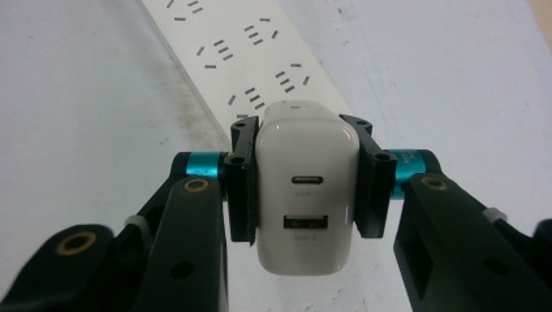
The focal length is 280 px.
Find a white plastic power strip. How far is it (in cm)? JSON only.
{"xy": [254, 59], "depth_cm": 20.2}
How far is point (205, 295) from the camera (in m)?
0.045
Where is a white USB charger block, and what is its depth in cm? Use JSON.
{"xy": [303, 189], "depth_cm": 9.0}
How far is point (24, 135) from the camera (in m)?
0.198
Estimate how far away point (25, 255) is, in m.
0.184
